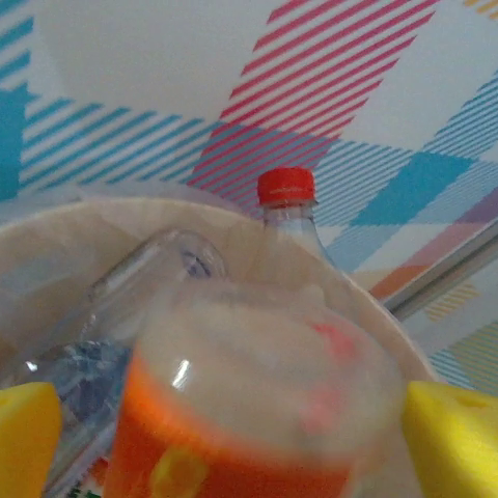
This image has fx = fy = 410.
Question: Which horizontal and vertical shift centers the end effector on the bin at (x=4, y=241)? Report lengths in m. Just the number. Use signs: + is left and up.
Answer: (+0.088, +0.006)

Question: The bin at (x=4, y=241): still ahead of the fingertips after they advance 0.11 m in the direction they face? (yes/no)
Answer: no

